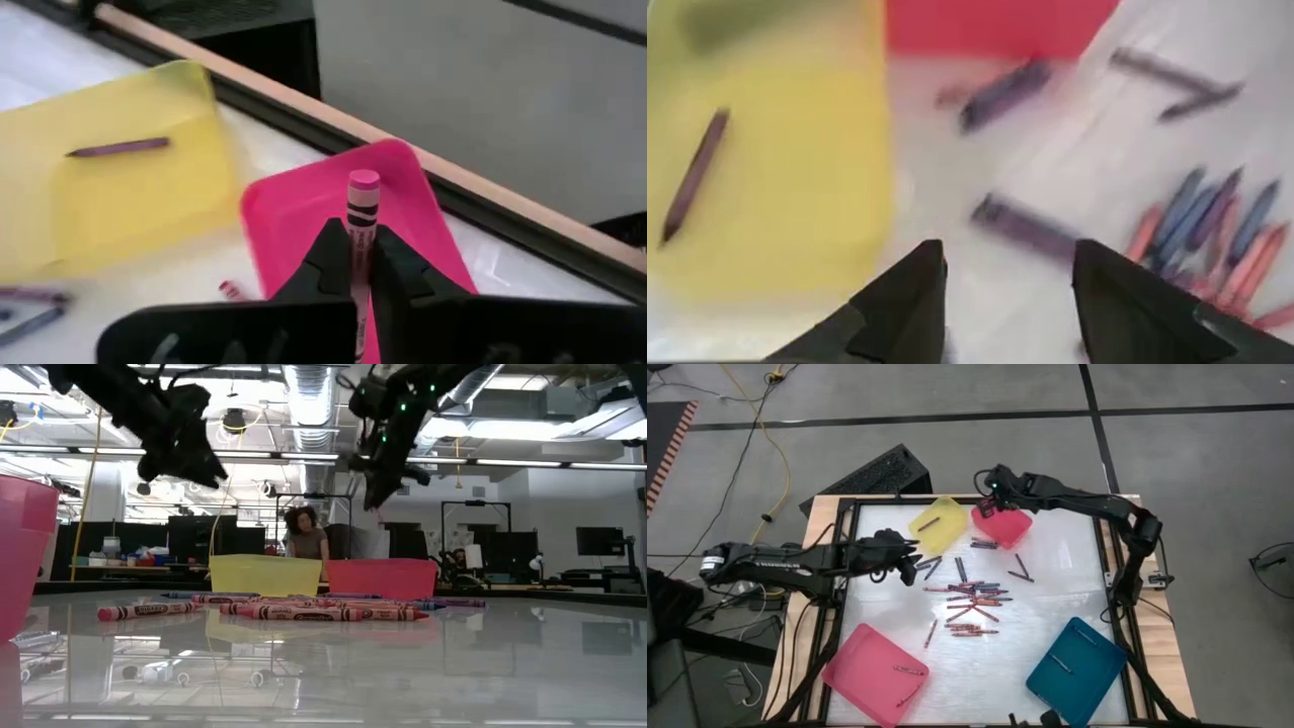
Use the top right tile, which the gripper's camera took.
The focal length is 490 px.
Q1. Along the tool's pointing axis, how far past the tip is the yellow tray seen at (747, 130)? Reply in plain English.
A1. Along the tool axis, the yellow tray seen at (747, 130) sits beyond the tool tip by 21.1 centimetres.

Q2. By how much, and which way, is the yellow tray seen at (747, 130) off to the side of the gripper? Reply in plain English.
A2. Relative to the jaws, the side-to-side position of the yellow tray seen at (747, 130) is 15.0 centimetres to the left.

